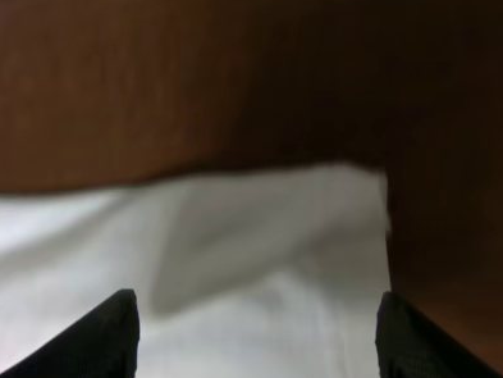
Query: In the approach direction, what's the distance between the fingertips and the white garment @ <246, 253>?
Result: approximately 2.8cm
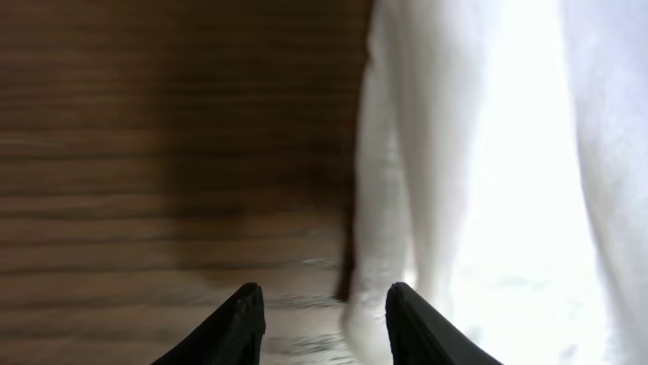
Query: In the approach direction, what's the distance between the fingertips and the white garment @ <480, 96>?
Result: approximately 6.0cm
